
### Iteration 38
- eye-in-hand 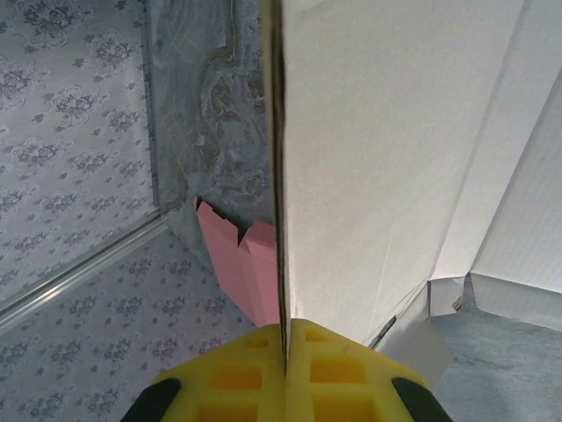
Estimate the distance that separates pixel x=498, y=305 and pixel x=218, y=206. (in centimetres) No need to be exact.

around 42cm

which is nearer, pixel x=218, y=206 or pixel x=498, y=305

pixel x=498, y=305

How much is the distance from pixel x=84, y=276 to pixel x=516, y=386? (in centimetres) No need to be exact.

around 74cm

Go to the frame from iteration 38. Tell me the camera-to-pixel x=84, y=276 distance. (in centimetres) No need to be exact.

around 70cm

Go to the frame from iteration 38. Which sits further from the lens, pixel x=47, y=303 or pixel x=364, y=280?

pixel x=47, y=303


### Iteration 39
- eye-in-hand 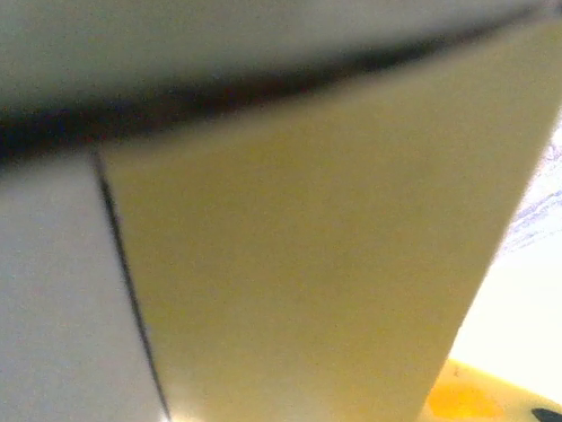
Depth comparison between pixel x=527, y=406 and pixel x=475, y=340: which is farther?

pixel x=475, y=340

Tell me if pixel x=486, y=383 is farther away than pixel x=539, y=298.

no

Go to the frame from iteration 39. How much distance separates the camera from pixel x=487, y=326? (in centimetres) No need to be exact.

around 22cm

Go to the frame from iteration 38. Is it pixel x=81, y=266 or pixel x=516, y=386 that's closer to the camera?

pixel x=516, y=386

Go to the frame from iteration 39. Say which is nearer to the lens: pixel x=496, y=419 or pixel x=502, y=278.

pixel x=496, y=419

